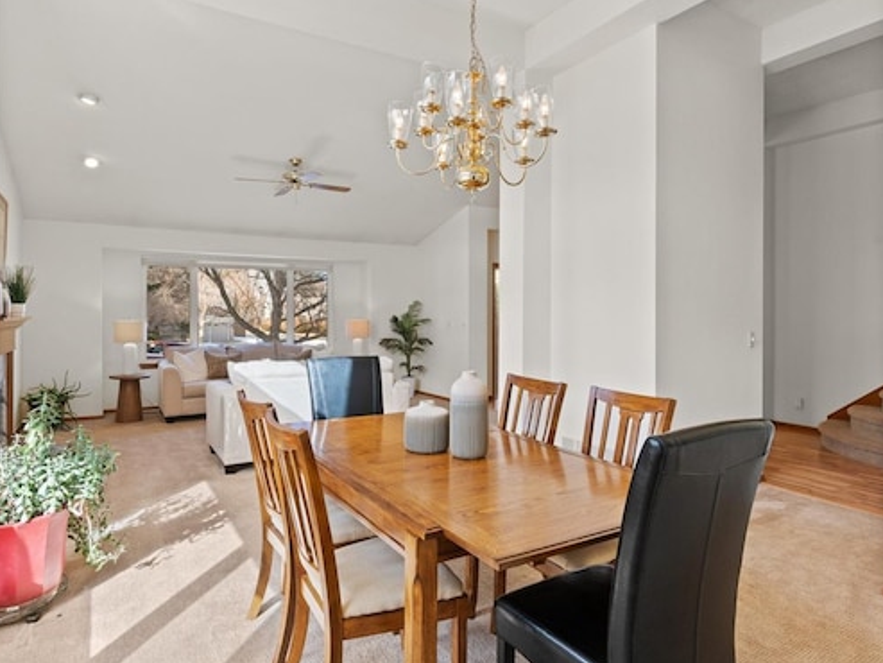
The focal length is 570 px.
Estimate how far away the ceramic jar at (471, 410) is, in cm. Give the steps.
Edge pixels: (468, 370), (468, 460)
Actual size ≈ 31.1 cm
Apparent size = 460 - 370 = 90 px
Distance = focal length × actual size / apparent size = 570 × 31.1 / 90 = 197.0 cm
